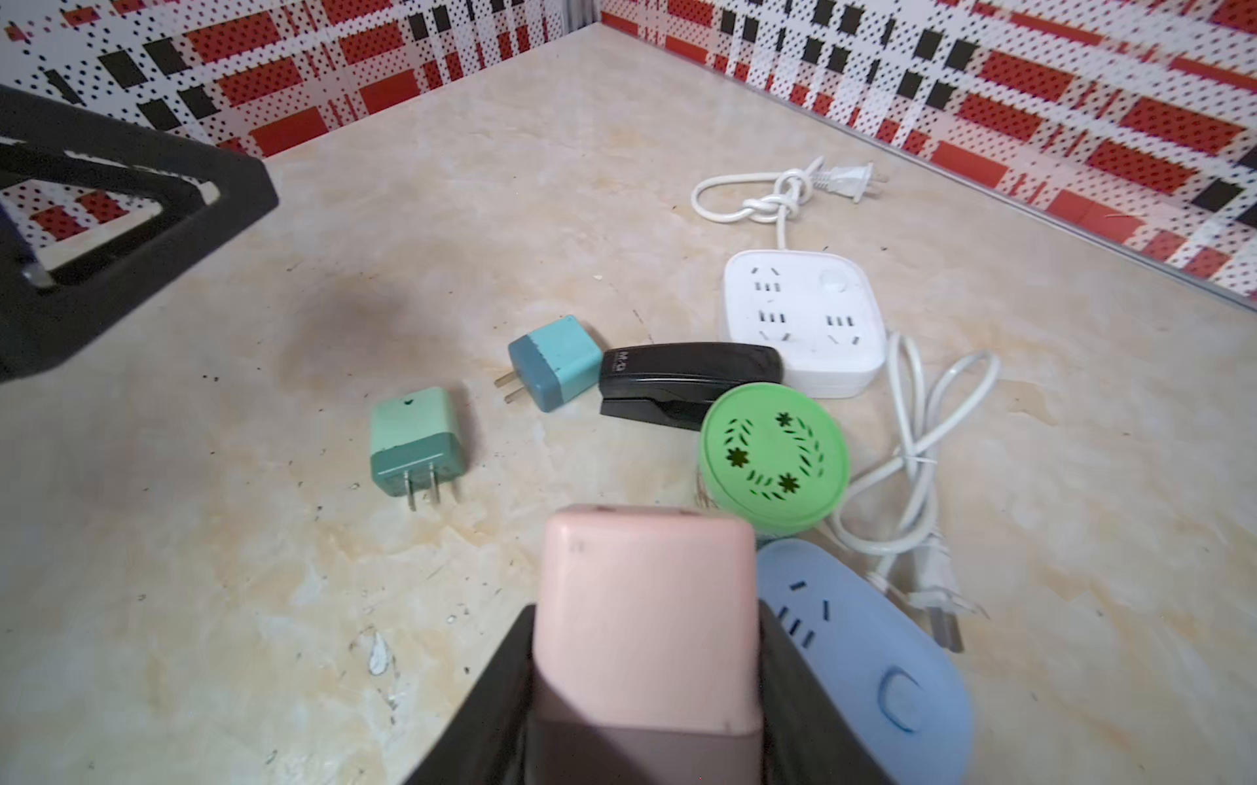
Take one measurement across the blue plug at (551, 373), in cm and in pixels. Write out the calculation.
True span ≈ 4.5 cm
Edges: (529, 333), (567, 401)
Span in the image = √((567 - 529)² + (401 - 333)²) = 78 px
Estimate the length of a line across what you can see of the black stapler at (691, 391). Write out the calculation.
True span ≈ 4.9 cm
Edges: (691, 342), (691, 430)
Span in the image = 430 - 342 = 88 px
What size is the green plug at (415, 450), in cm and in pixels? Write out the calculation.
True span ≈ 4.9 cm
Edges: (400, 398), (426, 489)
Span in the image = √((426 - 400)² + (489 - 398)²) = 95 px
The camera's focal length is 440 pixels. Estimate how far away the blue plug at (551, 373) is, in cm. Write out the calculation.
Depth = focal length · true span / span in the image = 440 · 4.5 / 78 = 25.4 cm
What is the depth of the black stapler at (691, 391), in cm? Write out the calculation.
Depth = focal length · true span / span in the image = 440 · 4.9 / 88 = 24.5 cm
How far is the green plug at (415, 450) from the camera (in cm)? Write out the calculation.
Depth = focal length · true span / span in the image = 440 · 4.9 / 95 = 22.7 cm
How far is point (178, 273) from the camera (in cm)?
13.5
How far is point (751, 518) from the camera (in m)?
0.19
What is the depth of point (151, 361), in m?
0.28
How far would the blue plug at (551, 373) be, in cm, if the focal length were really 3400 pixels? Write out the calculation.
Depth = focal length · true span / span in the image = 3400 · 4.5 / 78 = 196.2 cm
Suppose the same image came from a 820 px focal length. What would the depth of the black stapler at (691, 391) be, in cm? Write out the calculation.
Depth = focal length · true span / span in the image = 820 · 4.9 / 88 = 45.7 cm
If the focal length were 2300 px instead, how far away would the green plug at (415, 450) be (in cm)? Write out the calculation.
Depth = focal length · true span / span in the image = 2300 · 4.9 / 95 = 118.6 cm
